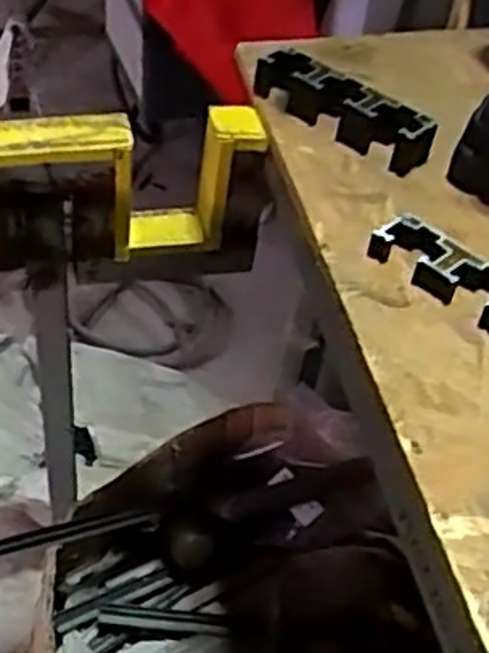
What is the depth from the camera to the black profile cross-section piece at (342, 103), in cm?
64.4
